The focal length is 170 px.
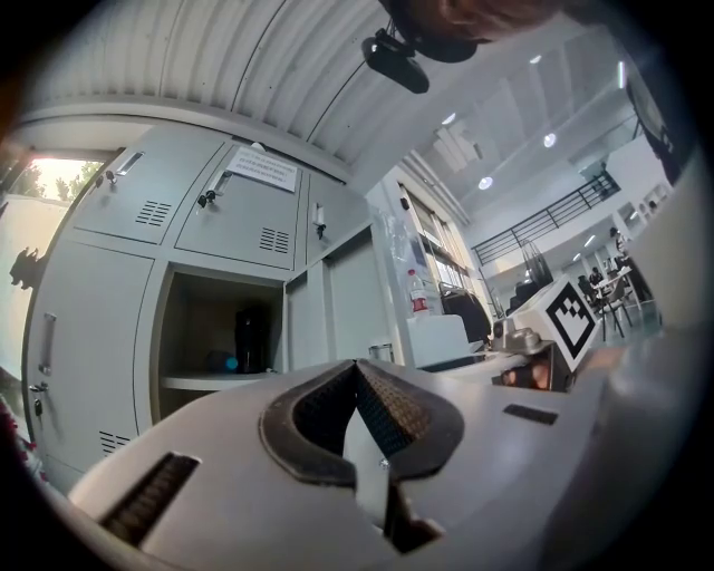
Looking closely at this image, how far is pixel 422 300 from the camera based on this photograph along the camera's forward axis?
0.659 m

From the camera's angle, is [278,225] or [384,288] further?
[278,225]

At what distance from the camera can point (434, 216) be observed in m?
4.644

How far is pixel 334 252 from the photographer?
257 mm

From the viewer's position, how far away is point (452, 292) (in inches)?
70.93

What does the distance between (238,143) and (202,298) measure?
514 mm

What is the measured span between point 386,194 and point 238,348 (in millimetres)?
2299

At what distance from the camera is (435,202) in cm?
446.4

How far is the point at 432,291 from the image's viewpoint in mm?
1801

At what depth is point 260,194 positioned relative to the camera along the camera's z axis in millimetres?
394

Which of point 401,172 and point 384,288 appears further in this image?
point 401,172

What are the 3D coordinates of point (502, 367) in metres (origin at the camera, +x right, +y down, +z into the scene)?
(0.115, 0.067, 0.098)

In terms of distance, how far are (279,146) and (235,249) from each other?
1328mm

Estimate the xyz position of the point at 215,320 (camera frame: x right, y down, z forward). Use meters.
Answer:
(-0.429, 0.122, 0.428)

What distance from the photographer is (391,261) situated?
0.640 feet

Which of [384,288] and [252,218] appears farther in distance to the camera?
[252,218]

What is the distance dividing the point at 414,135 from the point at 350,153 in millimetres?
632

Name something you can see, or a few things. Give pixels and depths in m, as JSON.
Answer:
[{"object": "open locker", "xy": [223, 336], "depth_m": 0.429}]
